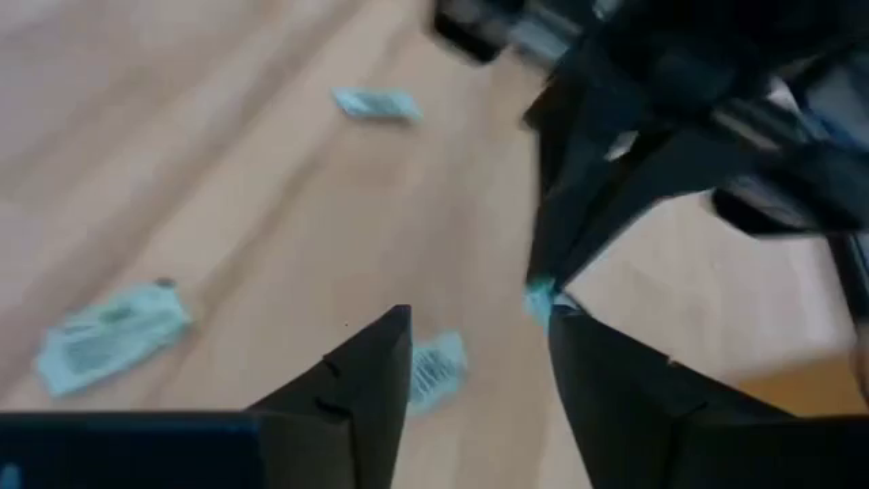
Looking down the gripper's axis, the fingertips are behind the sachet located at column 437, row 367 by 10.4 centimeters.
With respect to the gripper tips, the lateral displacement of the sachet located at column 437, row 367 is 1.0 centimeters to the left.
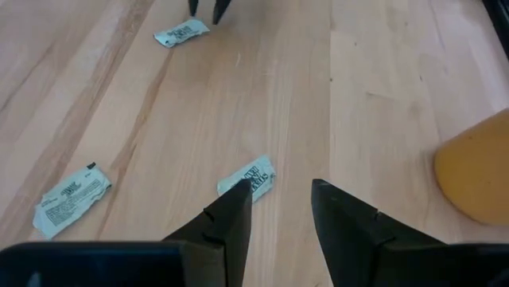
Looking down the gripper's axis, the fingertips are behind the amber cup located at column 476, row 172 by 11.5 centimeters.
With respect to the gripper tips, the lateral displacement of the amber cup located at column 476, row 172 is 19.2 centimeters to the right.
